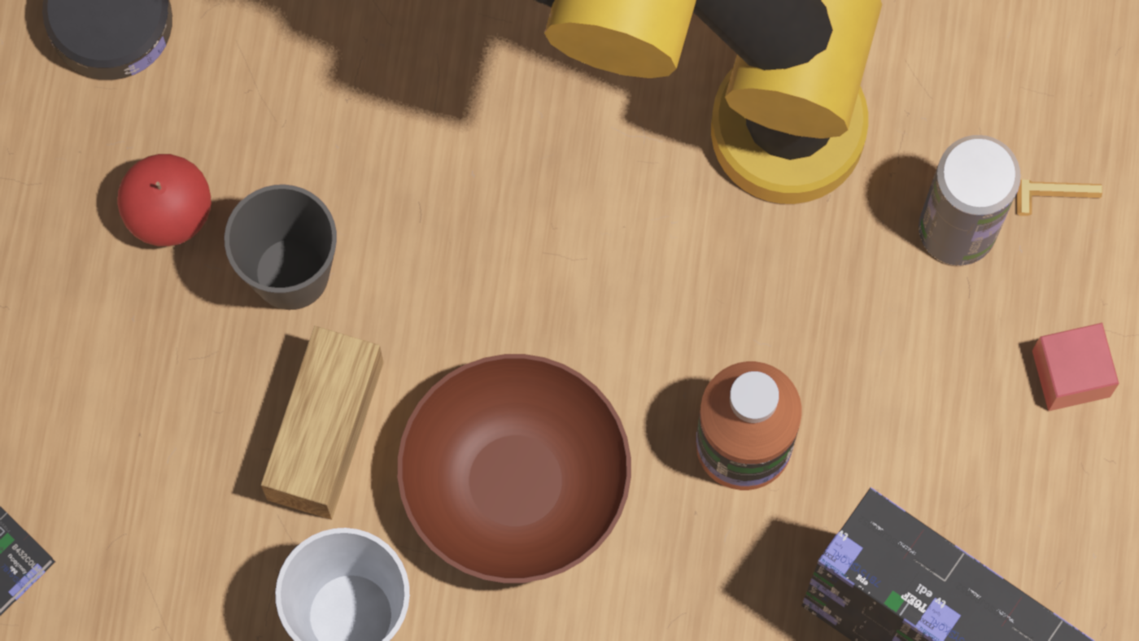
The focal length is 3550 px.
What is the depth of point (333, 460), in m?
2.30
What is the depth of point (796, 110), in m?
2.22
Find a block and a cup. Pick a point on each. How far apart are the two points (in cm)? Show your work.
Block: pixel (323, 422), depth: about 230.4 cm
Cup: pixel (282, 245), depth: about 238.2 cm
Gap across the image: about 12.1 cm
Depth gap = 238.2 - 230.4 = 7.8 cm
Distance = sqrt(gap across the image^2 + depth gap^2) = sqrt(12.1^2 + 7.8^2) = 14.4 cm
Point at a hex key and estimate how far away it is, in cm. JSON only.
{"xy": [1053, 190], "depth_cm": 238.6}
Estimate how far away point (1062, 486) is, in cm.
234.6
